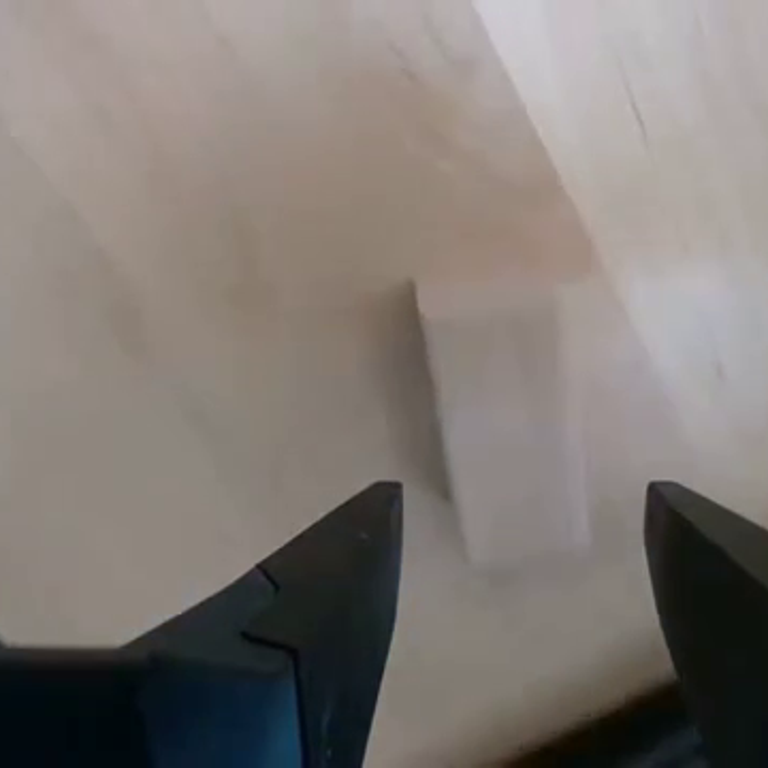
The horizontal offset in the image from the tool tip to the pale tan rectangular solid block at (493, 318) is 2 mm left.
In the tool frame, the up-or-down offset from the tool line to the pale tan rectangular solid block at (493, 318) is 13 mm up.
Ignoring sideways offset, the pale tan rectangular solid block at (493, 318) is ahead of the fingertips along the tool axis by 64 mm.
